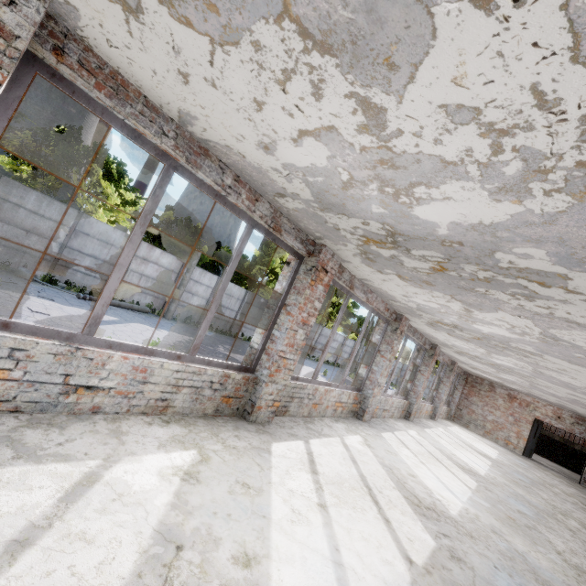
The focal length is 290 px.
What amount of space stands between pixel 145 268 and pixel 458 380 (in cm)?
2047

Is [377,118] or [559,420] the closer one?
[377,118]

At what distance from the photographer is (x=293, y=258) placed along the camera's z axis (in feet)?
17.5

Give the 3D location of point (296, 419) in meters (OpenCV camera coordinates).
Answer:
(0.06, 2.55, 5.89)

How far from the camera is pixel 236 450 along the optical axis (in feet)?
12.2

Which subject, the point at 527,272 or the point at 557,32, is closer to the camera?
the point at 557,32

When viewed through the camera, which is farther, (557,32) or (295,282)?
(295,282)

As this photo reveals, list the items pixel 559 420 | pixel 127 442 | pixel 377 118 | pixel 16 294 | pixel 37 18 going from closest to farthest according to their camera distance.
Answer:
pixel 377 118 → pixel 37 18 → pixel 127 442 → pixel 16 294 → pixel 559 420

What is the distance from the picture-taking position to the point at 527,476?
10680mm

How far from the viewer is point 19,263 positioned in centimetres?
1339

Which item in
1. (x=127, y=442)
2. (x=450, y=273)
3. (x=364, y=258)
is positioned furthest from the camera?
(x=364, y=258)

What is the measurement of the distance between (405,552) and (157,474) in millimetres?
2727

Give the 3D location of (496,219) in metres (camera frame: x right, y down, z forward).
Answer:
(1.65, -0.60, 2.38)

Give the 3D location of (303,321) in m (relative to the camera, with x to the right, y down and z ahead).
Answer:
(0.18, 0.50, 5.10)

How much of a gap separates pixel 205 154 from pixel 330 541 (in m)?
4.24

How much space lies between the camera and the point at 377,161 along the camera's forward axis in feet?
7.55

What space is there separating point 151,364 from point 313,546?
2.52 m

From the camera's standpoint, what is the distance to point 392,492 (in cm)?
449

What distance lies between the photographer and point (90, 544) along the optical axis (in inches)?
72.8

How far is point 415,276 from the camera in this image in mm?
4621

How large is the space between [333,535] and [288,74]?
3.97 m

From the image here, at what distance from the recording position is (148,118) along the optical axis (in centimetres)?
287

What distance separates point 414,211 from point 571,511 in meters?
11.1
